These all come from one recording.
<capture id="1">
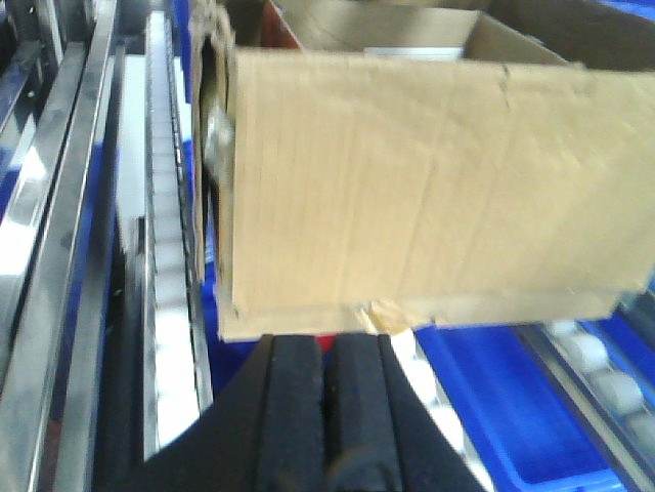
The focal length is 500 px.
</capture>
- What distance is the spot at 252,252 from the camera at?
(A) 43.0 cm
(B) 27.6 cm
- B
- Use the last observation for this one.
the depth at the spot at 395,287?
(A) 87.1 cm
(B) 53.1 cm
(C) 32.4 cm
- C
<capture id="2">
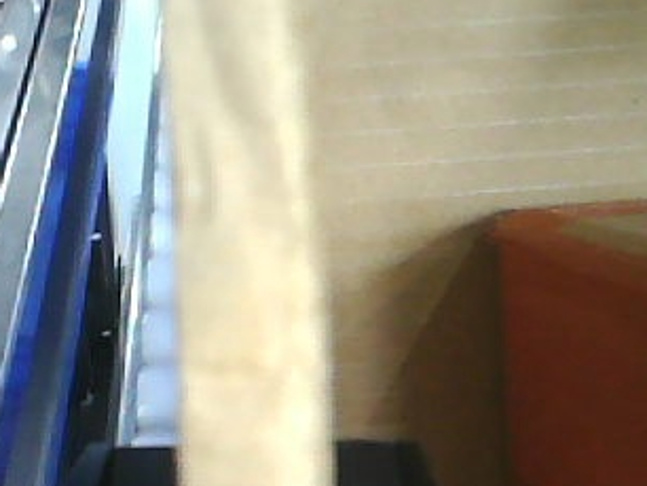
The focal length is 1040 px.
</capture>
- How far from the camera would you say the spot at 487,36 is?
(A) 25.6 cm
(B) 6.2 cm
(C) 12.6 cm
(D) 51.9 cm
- A
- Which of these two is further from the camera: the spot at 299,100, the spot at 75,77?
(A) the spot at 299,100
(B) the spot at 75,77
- B
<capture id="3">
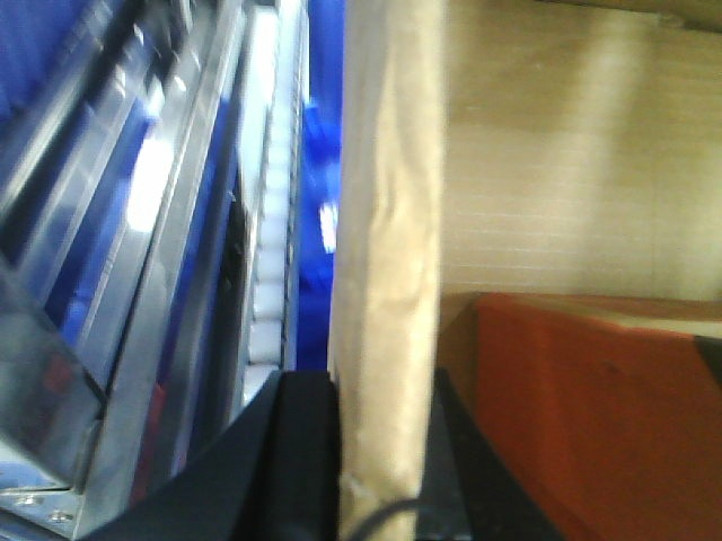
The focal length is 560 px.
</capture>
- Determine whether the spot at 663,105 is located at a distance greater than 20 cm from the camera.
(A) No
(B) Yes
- B
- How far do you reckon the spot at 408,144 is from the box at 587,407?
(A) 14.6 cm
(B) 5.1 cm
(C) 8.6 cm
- A
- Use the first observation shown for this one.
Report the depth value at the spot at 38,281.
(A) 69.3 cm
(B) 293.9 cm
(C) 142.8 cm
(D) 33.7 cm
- D
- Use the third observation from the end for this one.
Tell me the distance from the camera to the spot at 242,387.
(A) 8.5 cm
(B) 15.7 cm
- A
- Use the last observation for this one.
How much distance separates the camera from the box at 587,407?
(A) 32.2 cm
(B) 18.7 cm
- B
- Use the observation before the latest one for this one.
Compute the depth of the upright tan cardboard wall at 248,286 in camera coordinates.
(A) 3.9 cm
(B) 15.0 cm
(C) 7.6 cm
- C
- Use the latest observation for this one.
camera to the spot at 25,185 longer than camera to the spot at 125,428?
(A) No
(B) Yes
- B
